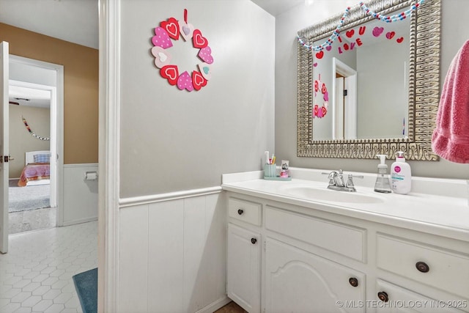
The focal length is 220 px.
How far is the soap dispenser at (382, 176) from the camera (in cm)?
117.8
